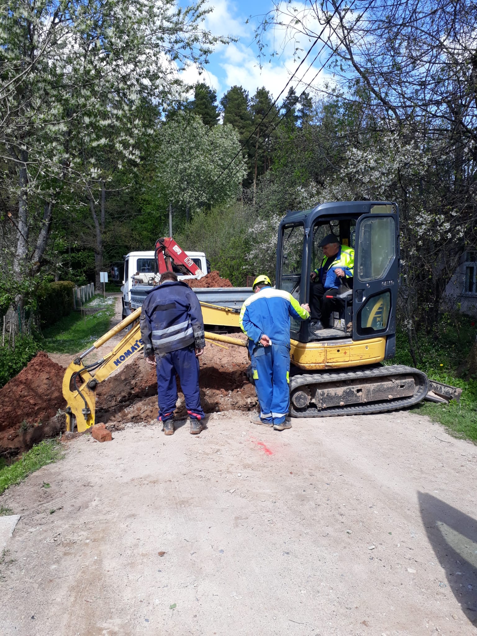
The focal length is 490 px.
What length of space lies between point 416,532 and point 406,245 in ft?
20.3

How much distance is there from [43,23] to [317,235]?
8252mm

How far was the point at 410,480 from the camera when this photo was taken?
4.71 metres

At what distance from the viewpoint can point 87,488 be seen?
4.53m

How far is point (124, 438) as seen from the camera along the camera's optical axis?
5789 mm

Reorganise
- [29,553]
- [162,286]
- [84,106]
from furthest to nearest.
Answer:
[84,106] → [162,286] → [29,553]

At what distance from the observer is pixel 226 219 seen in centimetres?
2367

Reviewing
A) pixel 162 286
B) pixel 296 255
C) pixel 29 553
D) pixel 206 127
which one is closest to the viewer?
pixel 29 553

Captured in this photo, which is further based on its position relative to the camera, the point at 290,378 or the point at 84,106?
the point at 84,106

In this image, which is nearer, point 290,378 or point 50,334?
point 290,378

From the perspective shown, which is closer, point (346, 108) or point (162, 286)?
point (162, 286)

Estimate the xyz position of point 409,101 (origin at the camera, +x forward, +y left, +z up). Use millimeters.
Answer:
(9297, -3273, 4139)

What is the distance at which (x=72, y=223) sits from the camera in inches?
1103

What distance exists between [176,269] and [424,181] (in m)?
5.46

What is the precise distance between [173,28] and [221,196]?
79.1ft

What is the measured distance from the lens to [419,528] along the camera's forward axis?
12.7 ft

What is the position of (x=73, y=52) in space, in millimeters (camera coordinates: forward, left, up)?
(10914, 3710, 5953)

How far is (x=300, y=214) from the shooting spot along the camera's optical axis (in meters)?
6.56

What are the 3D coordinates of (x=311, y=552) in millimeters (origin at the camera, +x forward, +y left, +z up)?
(3539, -532, -1704)

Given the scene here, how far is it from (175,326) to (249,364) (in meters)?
2.14

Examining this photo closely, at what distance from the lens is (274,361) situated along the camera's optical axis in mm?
5996

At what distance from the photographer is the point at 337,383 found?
6648 millimetres

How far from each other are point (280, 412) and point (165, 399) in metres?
1.42
